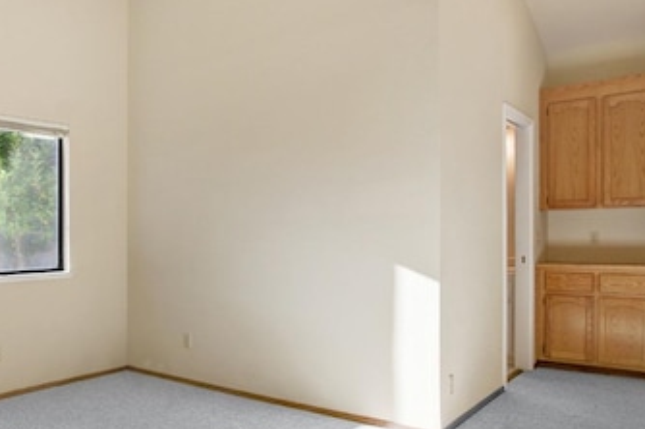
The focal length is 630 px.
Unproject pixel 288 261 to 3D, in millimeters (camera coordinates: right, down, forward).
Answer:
(-257, 345, 4541)

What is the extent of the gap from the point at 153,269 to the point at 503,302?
286cm

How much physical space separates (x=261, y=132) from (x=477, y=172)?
5.11ft

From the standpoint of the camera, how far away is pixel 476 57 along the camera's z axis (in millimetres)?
4602

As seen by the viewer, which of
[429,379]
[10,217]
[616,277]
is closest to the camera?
[429,379]

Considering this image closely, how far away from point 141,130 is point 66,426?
265 cm

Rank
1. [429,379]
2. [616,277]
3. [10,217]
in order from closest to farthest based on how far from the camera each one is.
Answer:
[429,379], [10,217], [616,277]

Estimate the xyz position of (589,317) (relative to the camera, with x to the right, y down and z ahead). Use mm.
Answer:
(2306, 920, 5860)

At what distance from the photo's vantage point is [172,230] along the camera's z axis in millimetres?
5209

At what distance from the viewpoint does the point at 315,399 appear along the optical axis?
4.36 metres

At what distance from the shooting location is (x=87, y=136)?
17.0 feet

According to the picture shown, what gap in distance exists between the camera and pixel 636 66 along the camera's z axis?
6.23 m

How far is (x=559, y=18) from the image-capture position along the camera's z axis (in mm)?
6059

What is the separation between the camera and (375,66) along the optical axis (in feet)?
13.8

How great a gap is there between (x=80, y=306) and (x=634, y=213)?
4.99 m

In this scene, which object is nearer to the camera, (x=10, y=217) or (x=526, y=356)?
(x=10, y=217)

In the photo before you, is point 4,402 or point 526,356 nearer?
point 4,402

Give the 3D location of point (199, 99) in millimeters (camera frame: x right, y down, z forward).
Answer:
(-1006, -925, 5076)

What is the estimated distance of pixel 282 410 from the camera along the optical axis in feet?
14.3

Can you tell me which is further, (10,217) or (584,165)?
(584,165)

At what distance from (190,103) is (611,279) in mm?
3889

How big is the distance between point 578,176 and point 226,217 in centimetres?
329

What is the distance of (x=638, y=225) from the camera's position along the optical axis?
6124mm
